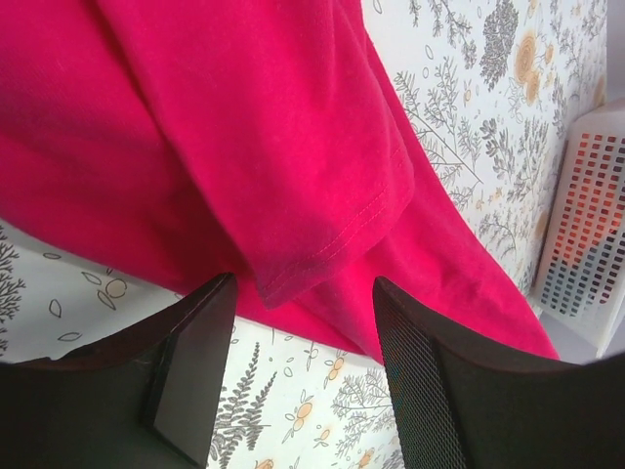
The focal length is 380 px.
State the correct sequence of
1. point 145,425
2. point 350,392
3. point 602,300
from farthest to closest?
point 602,300, point 350,392, point 145,425

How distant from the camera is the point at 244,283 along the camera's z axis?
167 mm

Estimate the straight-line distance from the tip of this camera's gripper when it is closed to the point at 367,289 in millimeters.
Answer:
68

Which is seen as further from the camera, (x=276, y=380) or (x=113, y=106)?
(x=276, y=380)

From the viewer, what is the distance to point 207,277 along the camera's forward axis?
0.154m

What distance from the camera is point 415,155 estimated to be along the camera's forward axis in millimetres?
224

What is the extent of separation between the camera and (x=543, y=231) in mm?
524

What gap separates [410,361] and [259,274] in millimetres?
69

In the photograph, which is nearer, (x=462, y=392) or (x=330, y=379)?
(x=462, y=392)

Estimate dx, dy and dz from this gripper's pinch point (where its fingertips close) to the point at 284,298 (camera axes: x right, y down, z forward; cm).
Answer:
(-0.7, 0.6, 0.2)

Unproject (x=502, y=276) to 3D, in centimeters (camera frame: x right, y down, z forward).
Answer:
(15.4, 2.9, 29.7)

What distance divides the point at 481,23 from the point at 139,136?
0.252 metres

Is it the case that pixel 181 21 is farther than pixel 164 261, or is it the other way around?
pixel 164 261

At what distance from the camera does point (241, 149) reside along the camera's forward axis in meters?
0.122

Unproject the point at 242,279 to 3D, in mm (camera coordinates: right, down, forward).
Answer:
(-27, 18, 165)

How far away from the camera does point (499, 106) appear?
1.025 ft

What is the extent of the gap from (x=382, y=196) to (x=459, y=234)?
12.5 centimetres

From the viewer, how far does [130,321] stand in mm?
143

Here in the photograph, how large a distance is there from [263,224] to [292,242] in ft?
0.044

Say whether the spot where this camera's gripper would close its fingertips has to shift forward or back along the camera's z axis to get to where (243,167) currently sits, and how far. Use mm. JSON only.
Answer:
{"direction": "back", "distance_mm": 24}

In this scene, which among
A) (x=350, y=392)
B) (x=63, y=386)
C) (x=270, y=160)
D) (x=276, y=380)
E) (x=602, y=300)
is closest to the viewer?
(x=63, y=386)

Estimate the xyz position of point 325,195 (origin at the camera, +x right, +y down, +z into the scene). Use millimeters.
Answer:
(8, -16, 144)

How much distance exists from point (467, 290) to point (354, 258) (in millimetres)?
164

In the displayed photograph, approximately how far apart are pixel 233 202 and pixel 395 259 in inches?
4.62

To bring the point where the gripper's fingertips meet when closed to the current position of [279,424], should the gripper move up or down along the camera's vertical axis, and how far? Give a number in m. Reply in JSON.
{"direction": "down", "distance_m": 0.094}

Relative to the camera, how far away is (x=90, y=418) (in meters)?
0.055

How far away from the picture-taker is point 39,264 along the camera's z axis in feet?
0.384
